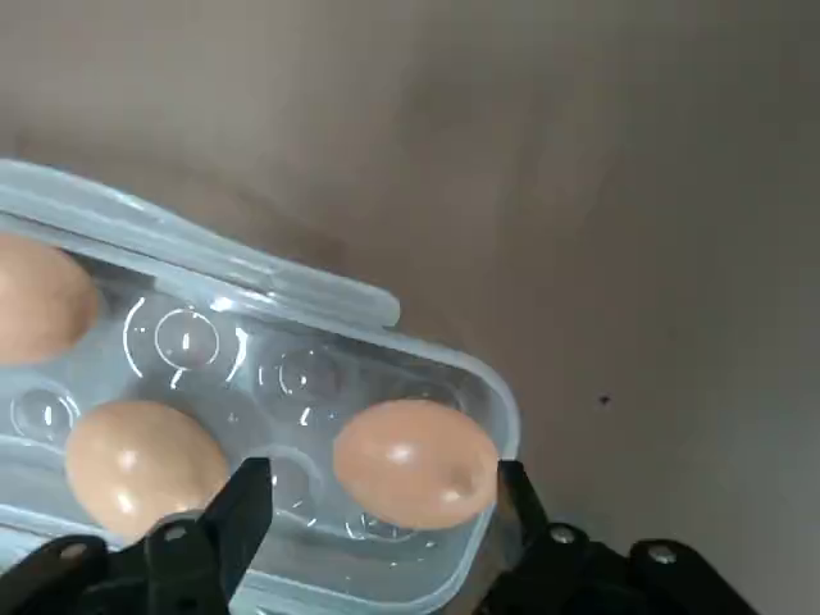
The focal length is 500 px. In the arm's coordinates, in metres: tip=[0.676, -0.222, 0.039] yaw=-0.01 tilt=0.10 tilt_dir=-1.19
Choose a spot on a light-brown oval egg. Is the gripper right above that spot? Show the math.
Light-brown oval egg: at (46, 291)
Spot straight below the gripper: (386, 472)
Offset right in the picture ≈ -0.105 m
Offset up in the picture ≈ 0.058 m
Picture right, in the arm's axes = (cos(yaw), sin(yaw)) = (cos(-0.01), sin(-0.01)) = (1.000, -0.010)
Picture up, in the arm's axes = (-sin(yaw), cos(yaw)) = (0.010, 1.000)
Move = offset right × picture right + offset up × picture up = -0.105 × (1.000, -0.010) + 0.058 × (0.010, 1.000) = (-0.104, 0.059) m
Goal = tip + move = (0.676, -0.222) + (-0.104, 0.059) = (0.572, -0.163) m
Length of the move = √((-0.104)² + 0.059²) = 0.120 m
Lined up (within 0.02 m)? 0.120 ≥ 0.02, so no
